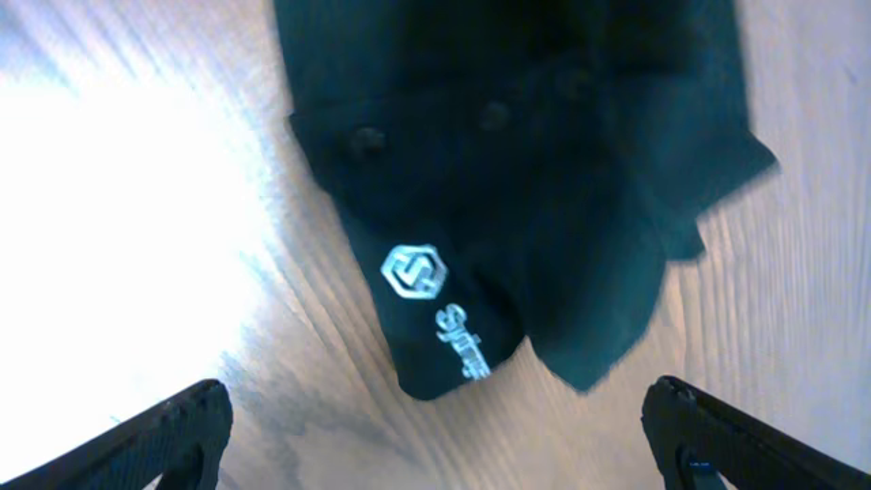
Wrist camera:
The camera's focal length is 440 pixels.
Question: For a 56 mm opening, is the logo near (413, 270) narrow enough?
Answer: Yes

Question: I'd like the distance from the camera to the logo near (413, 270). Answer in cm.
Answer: 17.5 cm from the camera.

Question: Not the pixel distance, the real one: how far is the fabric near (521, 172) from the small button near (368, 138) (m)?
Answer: Around 0.062 m.

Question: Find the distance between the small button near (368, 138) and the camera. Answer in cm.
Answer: Somewhere near 16.7 cm.

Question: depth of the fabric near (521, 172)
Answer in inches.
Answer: 7.0 in from the camera.

